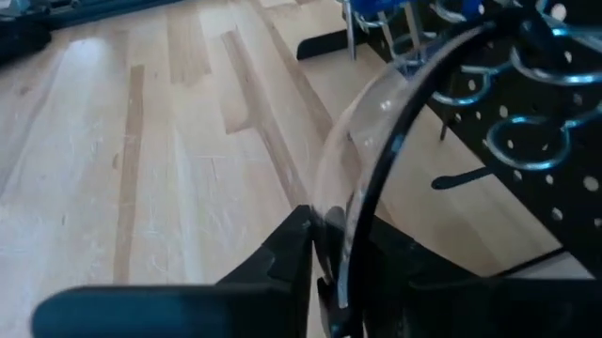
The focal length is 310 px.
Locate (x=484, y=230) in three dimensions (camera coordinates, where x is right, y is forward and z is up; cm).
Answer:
(11.1, 18.1, -3.8)

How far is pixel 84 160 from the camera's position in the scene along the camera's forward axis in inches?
10.23

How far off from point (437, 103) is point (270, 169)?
0.128 m

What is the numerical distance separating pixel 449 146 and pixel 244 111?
0.569 ft

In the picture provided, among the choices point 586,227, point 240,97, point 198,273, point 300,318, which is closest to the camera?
point 300,318

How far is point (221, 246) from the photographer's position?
194 millimetres

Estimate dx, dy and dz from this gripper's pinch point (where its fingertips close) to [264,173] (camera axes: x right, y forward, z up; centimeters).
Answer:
(-3.6, 11.9, 1.4)

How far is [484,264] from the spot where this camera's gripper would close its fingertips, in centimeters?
11.7

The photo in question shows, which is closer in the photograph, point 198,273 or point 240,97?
point 198,273

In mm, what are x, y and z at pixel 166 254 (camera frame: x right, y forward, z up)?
(-85, 194, -57)

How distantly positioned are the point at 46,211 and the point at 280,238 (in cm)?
23.9

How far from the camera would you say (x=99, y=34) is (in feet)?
1.369

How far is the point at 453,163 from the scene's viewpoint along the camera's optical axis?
0.215 meters

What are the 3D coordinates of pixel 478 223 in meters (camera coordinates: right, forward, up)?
(0.109, 0.184, -0.035)

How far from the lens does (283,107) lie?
27.5 centimetres

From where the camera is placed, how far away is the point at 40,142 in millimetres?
281

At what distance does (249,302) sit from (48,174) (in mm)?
299

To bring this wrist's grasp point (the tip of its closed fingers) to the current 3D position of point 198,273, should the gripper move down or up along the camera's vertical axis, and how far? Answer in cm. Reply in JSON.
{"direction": "down", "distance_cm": 4.6}

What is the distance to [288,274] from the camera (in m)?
0.061

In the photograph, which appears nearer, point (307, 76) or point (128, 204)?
point (128, 204)

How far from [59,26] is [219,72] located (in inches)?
11.89

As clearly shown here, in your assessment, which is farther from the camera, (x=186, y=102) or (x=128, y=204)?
(x=186, y=102)

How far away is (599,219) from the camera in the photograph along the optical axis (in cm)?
13.0

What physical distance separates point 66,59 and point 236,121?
278 millimetres

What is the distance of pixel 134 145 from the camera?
264mm

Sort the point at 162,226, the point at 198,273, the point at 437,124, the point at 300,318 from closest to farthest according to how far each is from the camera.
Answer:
the point at 300,318
the point at 198,273
the point at 162,226
the point at 437,124

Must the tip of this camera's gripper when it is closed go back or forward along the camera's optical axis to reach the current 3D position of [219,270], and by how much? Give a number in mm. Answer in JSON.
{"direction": "forward", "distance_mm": 75}
